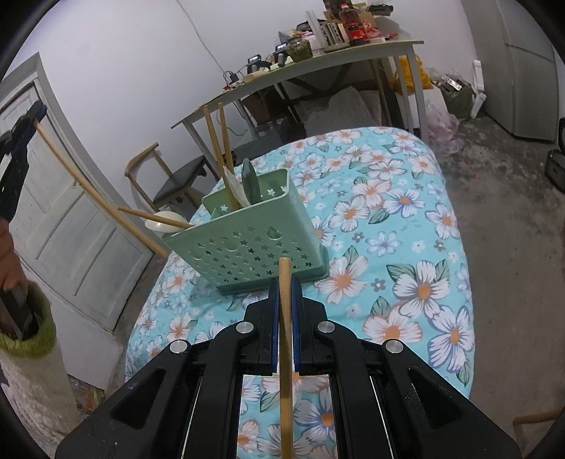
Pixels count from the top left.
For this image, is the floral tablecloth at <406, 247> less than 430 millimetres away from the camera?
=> yes
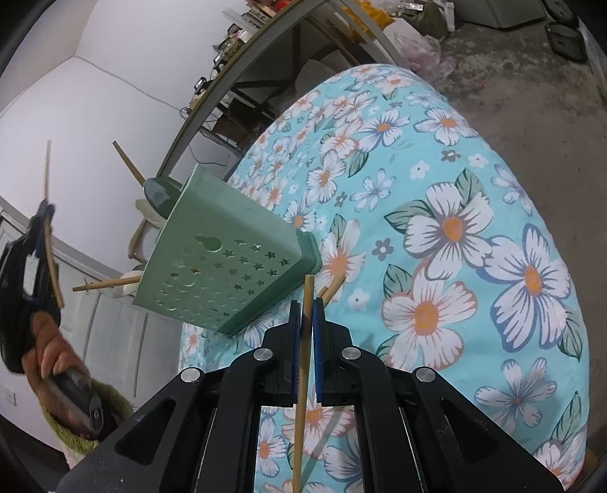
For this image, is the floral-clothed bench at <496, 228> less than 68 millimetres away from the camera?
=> no
